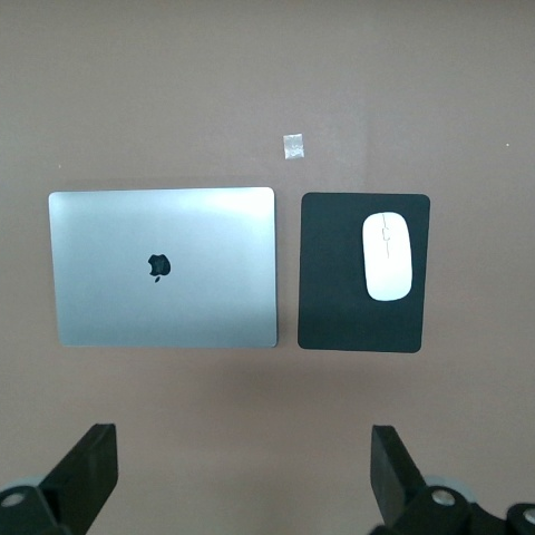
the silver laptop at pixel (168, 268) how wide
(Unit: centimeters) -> Just about 21.0 centimeters.
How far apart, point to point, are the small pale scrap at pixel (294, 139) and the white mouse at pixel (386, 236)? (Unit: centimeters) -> Best guess: 16.8 centimeters.
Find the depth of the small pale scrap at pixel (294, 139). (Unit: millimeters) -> It's 548 millimeters away.
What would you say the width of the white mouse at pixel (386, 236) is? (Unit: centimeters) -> Looks like 5.7 centimeters.
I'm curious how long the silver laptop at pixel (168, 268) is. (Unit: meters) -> My estimate is 0.303 meters.
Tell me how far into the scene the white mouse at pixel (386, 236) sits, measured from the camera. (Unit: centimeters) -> About 53.8 centimeters from the camera.
